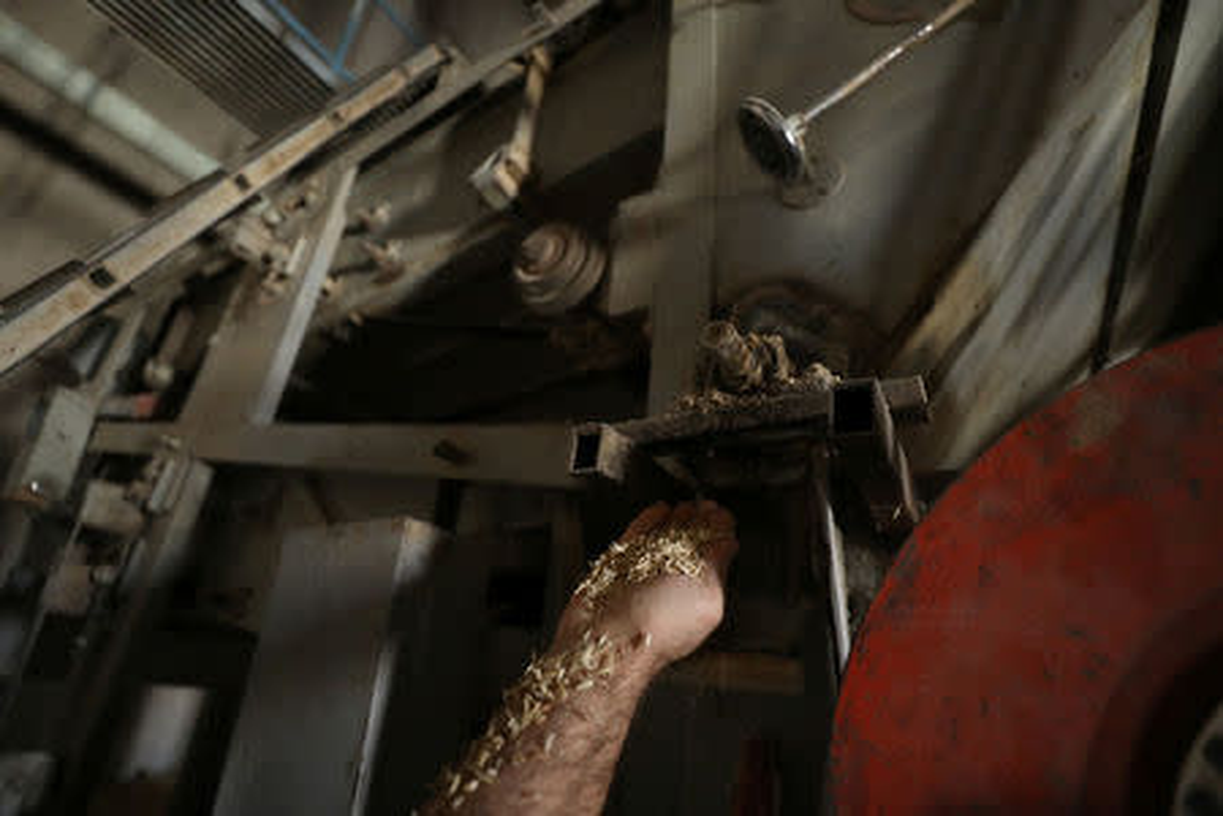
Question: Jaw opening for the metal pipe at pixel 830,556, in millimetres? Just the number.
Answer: 27

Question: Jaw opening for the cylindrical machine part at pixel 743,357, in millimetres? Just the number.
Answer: 55

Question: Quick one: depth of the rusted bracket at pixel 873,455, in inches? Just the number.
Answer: 25

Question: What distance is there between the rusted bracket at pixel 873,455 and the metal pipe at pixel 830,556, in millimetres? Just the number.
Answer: 95

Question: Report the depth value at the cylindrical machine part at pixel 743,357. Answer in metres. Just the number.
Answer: 0.71

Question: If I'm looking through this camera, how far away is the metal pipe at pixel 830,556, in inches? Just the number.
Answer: 25

